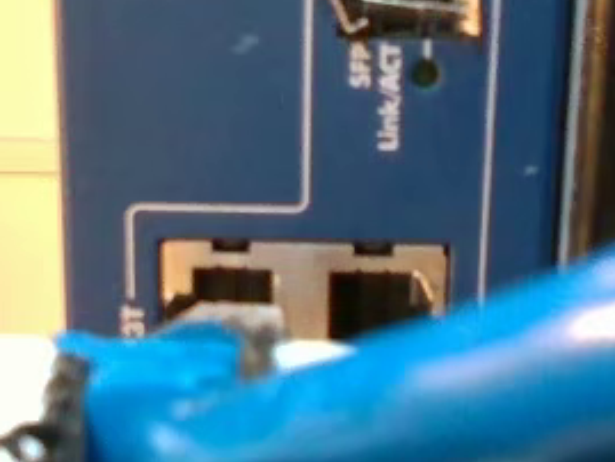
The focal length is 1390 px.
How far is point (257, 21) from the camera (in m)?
0.122
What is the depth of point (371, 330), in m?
0.130
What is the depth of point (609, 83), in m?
0.112
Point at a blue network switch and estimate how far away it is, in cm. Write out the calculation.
Pixel: (254, 133)
Edge pixels: (65, 85), (565, 85)
Size in pixels = 565 - 65 = 500 px
Physical size ≈ 4.4 cm
Distance from the camera = focal length × physical size / size in pixels = 1390 × 4.4 / 500 = 12.2 cm
